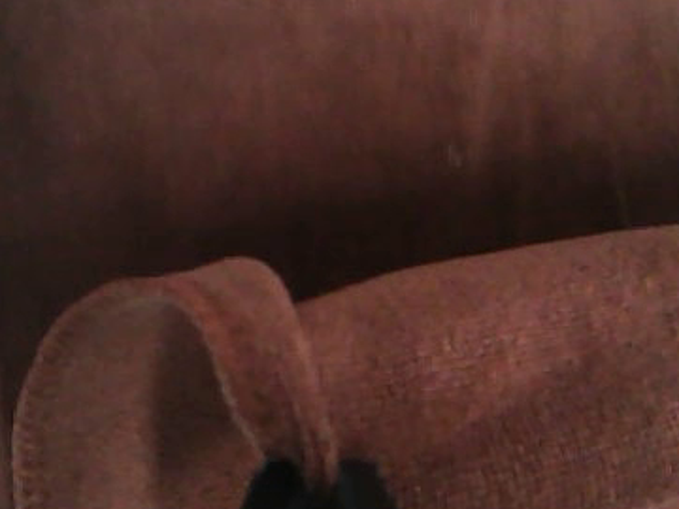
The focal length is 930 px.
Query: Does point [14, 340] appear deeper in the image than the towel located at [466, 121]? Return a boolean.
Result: False
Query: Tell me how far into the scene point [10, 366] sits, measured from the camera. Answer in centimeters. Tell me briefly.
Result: From the viewpoint of this photo, point [10, 366] is 19.3 cm away.
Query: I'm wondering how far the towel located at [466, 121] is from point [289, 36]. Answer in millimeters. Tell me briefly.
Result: Straight-line distance, point [289, 36] to the towel located at [466, 121]: 56 mm.
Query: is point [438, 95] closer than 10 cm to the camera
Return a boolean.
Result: False
